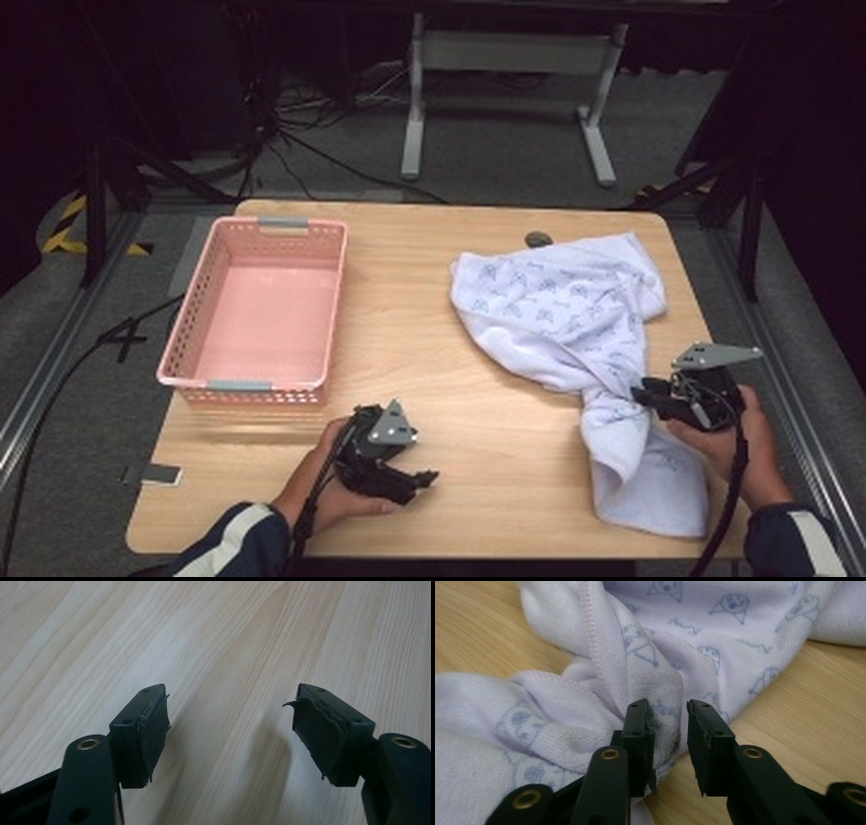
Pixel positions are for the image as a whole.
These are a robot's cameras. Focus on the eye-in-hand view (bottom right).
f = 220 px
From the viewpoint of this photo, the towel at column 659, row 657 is 11.3 cm away.
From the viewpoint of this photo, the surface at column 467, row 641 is 16.7 cm away.
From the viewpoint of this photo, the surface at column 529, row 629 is 17.5 cm away.
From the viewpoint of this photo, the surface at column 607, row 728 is 11.0 cm away.
